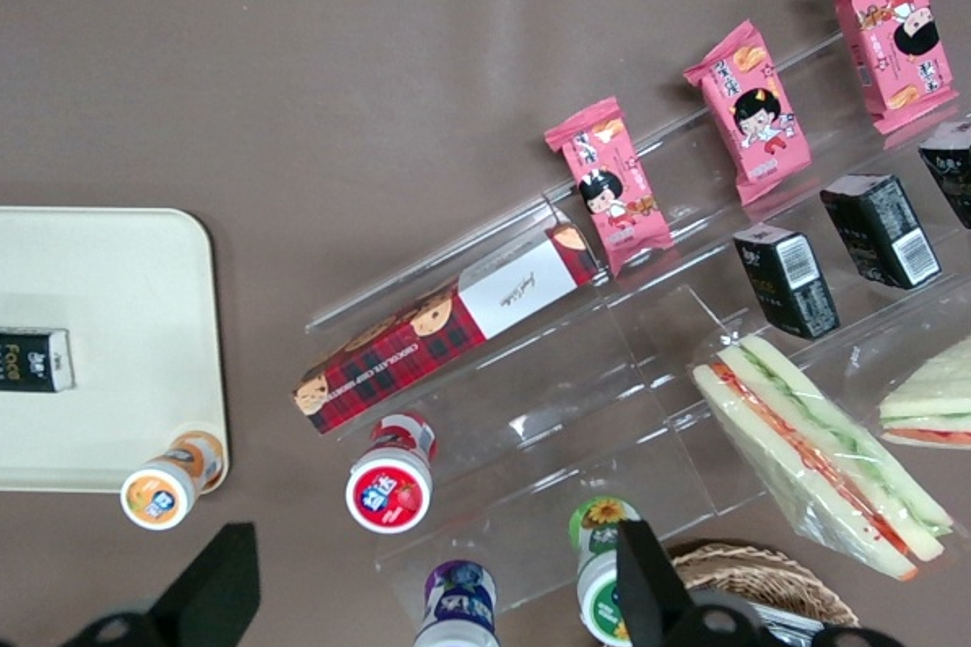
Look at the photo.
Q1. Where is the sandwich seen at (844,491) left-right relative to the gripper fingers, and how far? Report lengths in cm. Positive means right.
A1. 20.6

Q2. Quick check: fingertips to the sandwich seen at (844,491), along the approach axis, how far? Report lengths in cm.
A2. 17.6

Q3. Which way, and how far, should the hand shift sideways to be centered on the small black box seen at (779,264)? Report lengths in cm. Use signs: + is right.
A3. 19.7

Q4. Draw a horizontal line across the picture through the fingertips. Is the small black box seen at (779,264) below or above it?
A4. above

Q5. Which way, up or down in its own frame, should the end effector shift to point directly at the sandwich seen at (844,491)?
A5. down

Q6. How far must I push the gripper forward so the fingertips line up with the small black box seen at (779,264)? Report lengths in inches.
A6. 9.8

